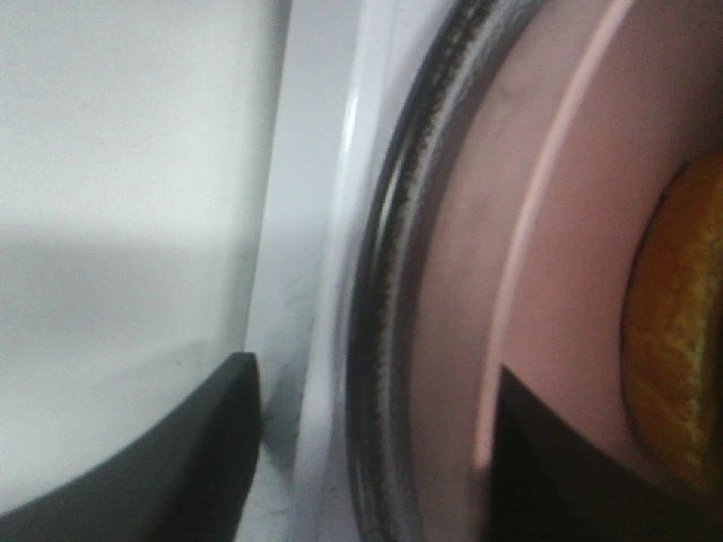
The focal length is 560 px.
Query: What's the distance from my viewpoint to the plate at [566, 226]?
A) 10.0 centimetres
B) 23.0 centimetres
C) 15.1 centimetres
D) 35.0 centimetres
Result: C
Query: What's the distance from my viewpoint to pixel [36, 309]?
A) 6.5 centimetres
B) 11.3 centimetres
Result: B
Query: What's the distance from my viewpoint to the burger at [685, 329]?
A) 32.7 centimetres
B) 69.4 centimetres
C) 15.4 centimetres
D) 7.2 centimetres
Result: C
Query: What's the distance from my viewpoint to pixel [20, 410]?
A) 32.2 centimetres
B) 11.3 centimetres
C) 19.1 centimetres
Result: B
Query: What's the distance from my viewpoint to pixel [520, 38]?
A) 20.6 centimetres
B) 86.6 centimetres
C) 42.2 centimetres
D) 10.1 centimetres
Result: D
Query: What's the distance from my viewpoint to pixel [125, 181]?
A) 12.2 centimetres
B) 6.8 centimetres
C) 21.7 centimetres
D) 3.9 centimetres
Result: A
